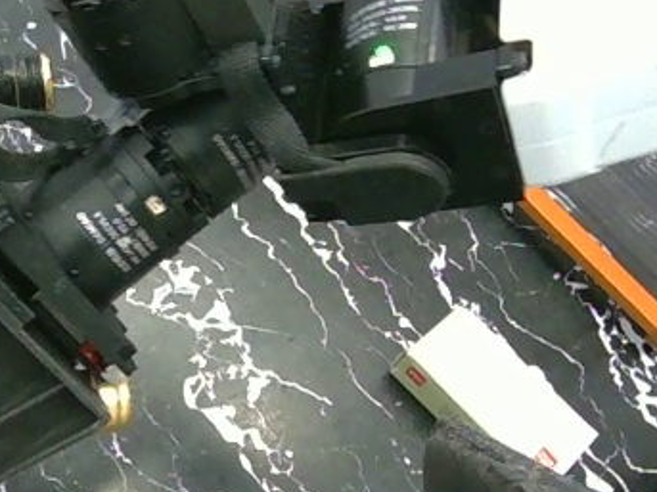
Query: The surface at 236,14 — depth?
Result: 258 millimeters
Query: The surface at 401,376 — depth?
Result: 525 millimeters
Query: The surface at 223,249 — depth?
Result: 544 millimeters
